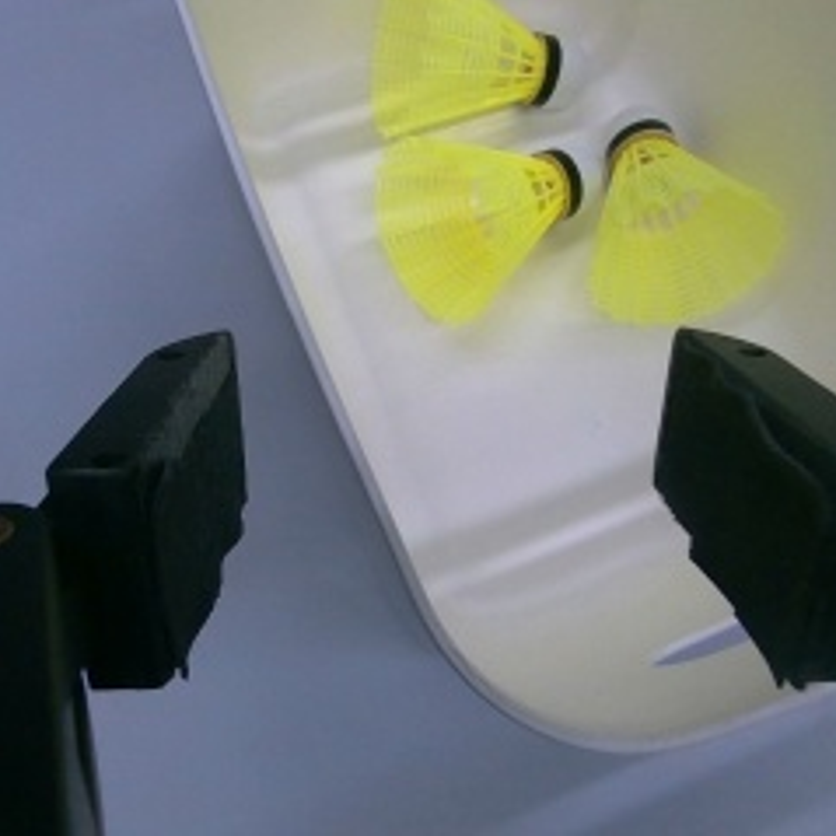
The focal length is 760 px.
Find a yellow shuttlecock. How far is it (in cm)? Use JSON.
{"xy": [470, 201], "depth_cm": 25.6}
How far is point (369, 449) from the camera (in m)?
0.271
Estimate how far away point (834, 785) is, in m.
0.254
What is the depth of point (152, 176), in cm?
29.8
